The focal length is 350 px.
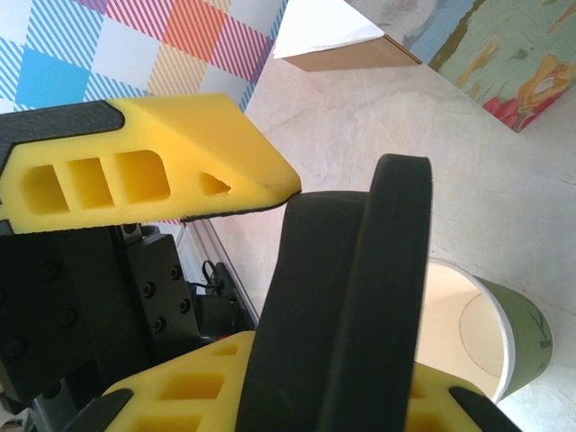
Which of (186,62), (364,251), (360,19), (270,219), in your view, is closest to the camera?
(364,251)

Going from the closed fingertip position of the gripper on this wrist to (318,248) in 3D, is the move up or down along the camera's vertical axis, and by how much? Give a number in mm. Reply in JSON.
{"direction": "up", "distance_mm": 30}

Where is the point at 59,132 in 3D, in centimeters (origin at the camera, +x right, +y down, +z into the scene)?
(-4.6, -1.7, 7.1)

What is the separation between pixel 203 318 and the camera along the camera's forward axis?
50.2 cm

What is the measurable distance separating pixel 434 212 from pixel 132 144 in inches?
11.69

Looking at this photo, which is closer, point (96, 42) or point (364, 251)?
point (364, 251)

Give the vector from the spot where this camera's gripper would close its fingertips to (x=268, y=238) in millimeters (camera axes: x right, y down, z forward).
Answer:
(-24, -3, 427)

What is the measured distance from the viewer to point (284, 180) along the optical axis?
7.7cm

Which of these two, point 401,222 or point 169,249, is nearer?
point 401,222

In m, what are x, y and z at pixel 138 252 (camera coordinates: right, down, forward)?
(-0.055, 0.013, 0.134)

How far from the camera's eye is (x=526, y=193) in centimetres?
26.0

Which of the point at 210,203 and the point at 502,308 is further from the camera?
the point at 502,308

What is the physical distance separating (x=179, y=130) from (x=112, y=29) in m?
0.60

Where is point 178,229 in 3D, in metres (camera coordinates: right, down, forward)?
(-0.239, 0.027, 0.802)

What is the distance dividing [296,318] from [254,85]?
70.6 centimetres

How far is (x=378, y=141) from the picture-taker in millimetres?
383

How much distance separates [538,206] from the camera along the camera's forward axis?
252 millimetres

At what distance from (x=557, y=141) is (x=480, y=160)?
0.175 ft

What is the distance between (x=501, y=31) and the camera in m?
0.20

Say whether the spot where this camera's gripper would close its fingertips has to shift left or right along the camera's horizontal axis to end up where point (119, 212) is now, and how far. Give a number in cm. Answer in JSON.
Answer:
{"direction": "left", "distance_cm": 3.7}

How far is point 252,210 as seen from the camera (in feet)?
0.24

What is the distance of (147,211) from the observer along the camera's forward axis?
74mm

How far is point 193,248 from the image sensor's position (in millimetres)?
728

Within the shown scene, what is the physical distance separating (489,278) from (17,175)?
11.67 inches

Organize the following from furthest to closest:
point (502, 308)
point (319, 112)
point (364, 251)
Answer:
point (319, 112), point (502, 308), point (364, 251)

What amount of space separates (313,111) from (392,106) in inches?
5.33

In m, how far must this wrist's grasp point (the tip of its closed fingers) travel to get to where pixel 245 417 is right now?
0.04
